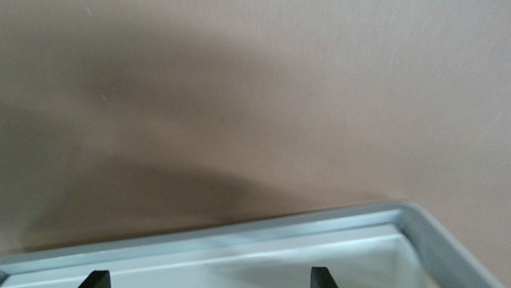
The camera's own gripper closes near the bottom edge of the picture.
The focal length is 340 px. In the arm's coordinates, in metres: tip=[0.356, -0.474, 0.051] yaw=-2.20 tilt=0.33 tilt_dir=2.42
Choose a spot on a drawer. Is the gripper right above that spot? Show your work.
Drawer: at (215, 240)
Going straight down, the gripper lands at: (220, 208)
Offset right in the image ~ -0.003 m
Offset up in the image ~ -0.012 m
Image right, in the arm's axes = (cos(yaw), sin(yaw)) = (cos(-2.20), sin(-2.20)) = (-0.589, -0.808)
Image up, in the arm's axes = (-sin(yaw), cos(yaw)) = (0.808, -0.589)
Move = offset right * image right + offset up * image up = -0.003 * (-0.589, -0.808) + (-0.012) * (0.808, -0.589) = (-0.008, 0.009) m
New position = tip + move = (0.356, -0.474) + (-0.008, 0.009) = (0.348, -0.465) m
Distance to move = sqrt((-0.008)**2 + 0.009**2) = 0.012 m
Lined up (within 0.02 m)? 0.012 < 0.02, so yes
